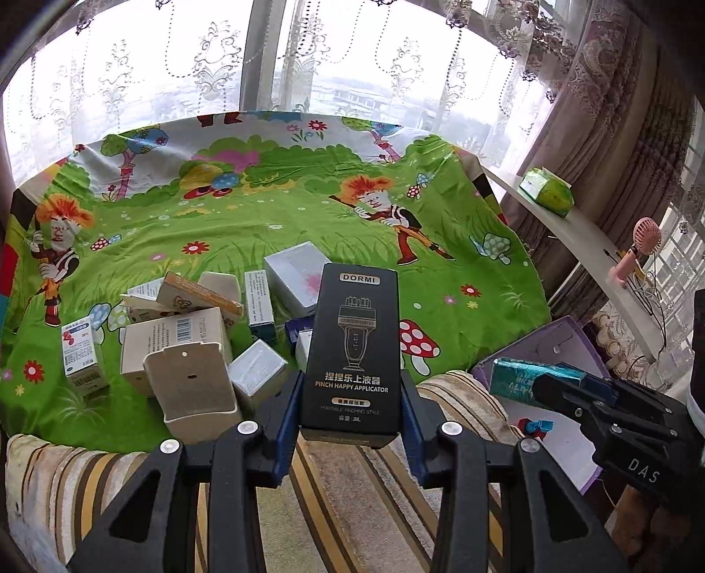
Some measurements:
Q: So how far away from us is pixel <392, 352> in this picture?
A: Estimated at 11.2 cm.
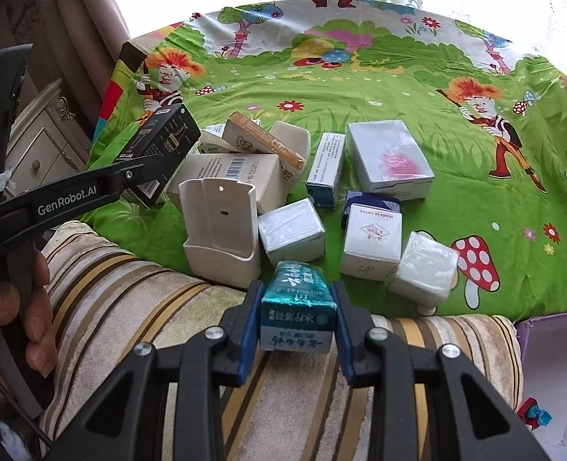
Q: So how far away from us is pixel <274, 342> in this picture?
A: Estimated at 9.9 cm.
